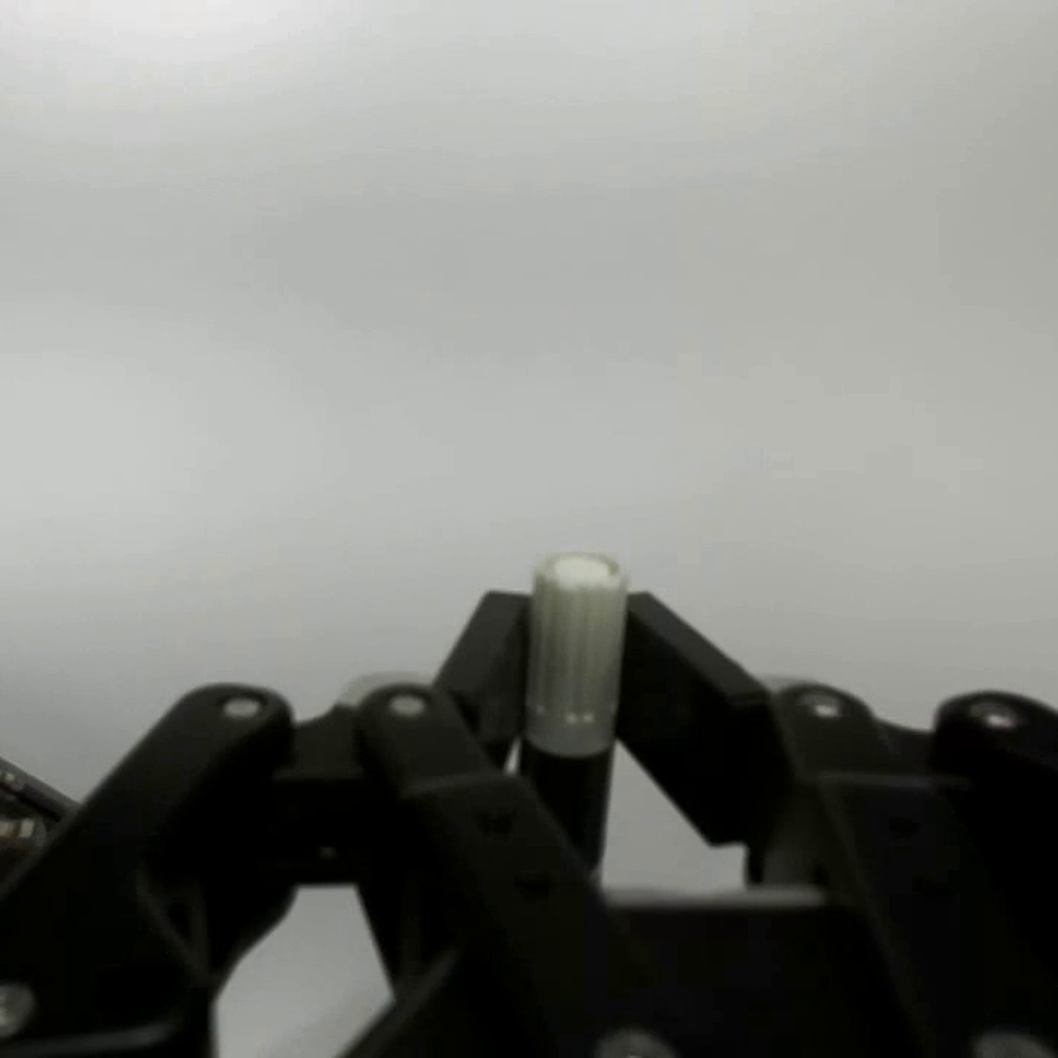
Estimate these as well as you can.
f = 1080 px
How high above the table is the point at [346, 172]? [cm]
about 0.0 cm
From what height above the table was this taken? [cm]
about 33.5 cm
